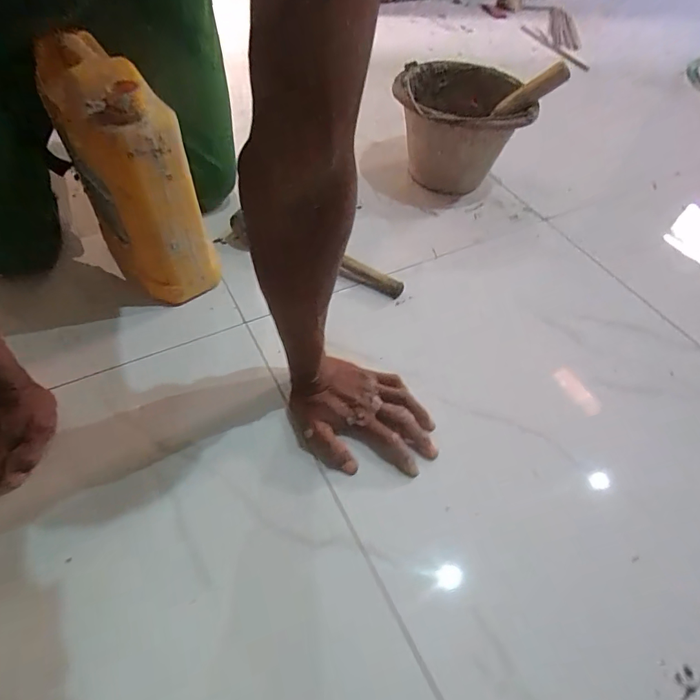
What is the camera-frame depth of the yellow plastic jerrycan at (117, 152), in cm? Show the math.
Edges: (71, 31), (192, 299)
Real span across the line of sight ≈ 39.4 cm
Span in the image = sqrt((192 - 71)^2 + (299 - 31)^2) = 294 px
Focal length ≈ 440 px
Distance from the camera = focal length * real span / span in the image = 440 * 39.4 / 294 = 59.0 cm
